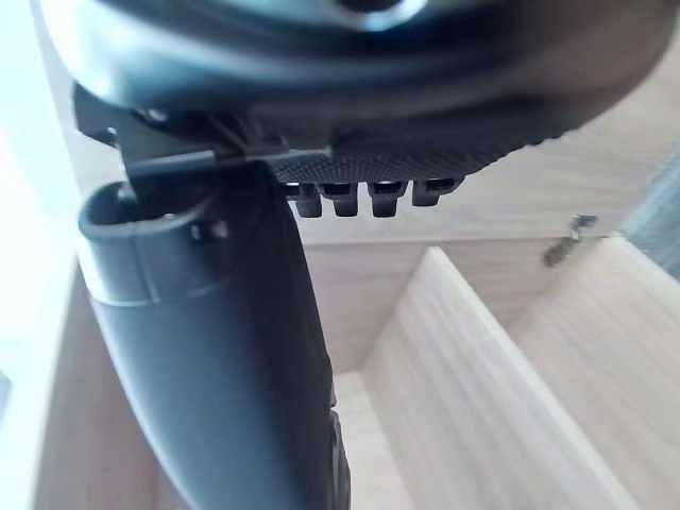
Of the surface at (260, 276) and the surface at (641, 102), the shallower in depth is the surface at (260, 276).
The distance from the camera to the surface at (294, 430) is 0.072 m.
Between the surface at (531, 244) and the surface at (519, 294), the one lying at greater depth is the surface at (519, 294).
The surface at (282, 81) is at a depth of 0.046 m.
